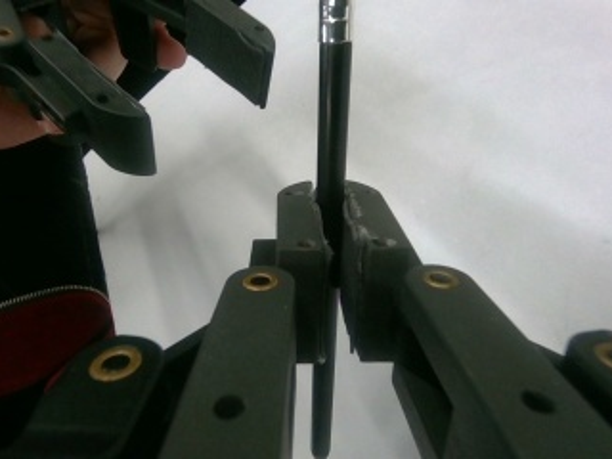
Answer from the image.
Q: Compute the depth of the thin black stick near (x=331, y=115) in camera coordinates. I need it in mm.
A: ~93 mm
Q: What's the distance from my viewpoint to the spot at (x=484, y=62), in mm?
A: ~212 mm
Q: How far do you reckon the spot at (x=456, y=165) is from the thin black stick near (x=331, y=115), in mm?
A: ~113 mm
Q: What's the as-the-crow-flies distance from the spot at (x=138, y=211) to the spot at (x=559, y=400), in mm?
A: ~314 mm
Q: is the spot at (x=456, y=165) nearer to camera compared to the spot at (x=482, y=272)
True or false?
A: false
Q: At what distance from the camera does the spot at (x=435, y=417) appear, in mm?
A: ~68 mm
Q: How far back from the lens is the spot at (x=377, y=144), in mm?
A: ~220 mm
